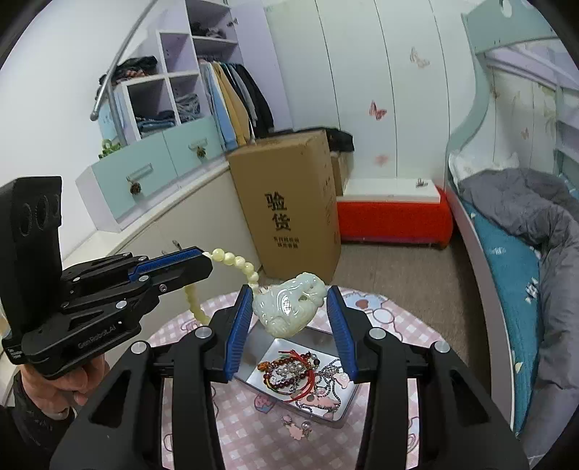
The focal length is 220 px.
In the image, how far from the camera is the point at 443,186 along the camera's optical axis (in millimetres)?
1321

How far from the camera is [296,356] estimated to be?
0.857 feet

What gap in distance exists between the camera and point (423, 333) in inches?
9.65

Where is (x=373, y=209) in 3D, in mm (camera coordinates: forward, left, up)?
(1283, -511, 160)

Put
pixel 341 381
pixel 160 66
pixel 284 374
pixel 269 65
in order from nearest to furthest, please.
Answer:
pixel 341 381 < pixel 284 374 < pixel 160 66 < pixel 269 65

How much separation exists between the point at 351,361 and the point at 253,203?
1115mm

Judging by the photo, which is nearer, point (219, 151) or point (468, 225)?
point (468, 225)

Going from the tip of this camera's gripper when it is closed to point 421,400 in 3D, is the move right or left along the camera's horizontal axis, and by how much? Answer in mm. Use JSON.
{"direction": "right", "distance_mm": 46}

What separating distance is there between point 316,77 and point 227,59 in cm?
68.9

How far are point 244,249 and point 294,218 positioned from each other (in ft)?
1.20

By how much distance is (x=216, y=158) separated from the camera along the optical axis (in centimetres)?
113.2

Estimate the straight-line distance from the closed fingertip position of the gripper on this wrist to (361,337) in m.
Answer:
0.06

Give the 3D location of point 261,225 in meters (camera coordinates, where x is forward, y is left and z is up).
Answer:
(1.210, 0.146, 0.057)

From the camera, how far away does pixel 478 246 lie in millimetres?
739

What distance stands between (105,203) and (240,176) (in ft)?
2.16

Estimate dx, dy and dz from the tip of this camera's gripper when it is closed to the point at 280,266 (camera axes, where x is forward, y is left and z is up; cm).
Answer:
(121.9, 5.0, -15.2)

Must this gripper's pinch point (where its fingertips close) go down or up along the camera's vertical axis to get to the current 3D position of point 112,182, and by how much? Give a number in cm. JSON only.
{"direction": "up", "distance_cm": 23.7}

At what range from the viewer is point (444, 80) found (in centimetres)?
90.0

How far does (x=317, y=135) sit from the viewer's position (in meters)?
0.98

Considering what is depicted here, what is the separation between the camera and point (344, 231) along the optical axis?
4.768ft

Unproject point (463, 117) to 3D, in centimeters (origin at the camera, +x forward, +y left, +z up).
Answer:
(98.0, -115.5, 78.1)

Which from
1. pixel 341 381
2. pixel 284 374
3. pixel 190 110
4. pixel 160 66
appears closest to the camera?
pixel 341 381

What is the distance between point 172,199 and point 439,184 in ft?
5.47

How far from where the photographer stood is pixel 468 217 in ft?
2.90

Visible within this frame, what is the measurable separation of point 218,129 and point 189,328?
1.08 m

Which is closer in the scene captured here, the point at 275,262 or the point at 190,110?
the point at 190,110

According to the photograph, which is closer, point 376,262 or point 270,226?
point 270,226
